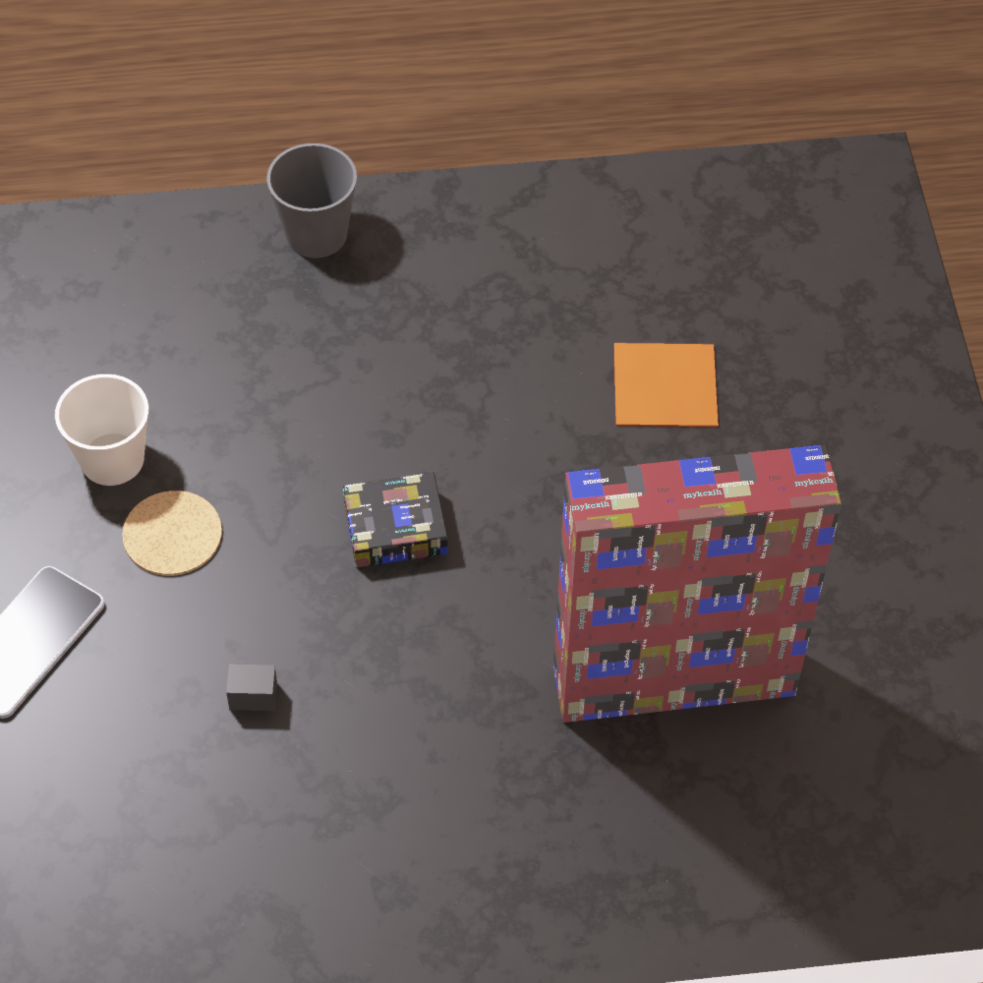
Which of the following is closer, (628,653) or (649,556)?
(649,556)

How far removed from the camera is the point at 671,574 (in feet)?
6.040

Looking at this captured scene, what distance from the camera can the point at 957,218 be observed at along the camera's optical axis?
3.179 meters

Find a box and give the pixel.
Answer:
(395, 519)

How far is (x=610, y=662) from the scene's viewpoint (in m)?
1.945

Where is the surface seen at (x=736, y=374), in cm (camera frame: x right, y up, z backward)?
(23.3, 11.2, -223.3)

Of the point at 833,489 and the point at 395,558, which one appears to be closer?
the point at 833,489

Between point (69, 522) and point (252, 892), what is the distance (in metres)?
0.407

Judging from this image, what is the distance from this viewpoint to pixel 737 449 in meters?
2.185

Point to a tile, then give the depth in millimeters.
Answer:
[664, 384], 2222 millimeters

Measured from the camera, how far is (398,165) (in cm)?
322.2

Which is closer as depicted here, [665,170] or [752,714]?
[752,714]

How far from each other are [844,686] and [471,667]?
1.070 feet

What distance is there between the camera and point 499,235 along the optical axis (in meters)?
2.326

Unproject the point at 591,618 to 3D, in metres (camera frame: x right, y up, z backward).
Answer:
(0.080, -0.102, -1.881)

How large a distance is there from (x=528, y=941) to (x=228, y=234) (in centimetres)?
80.0

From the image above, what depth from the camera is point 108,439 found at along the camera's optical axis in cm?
217.9

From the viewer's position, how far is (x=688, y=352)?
224.4cm

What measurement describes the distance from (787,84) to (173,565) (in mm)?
1540
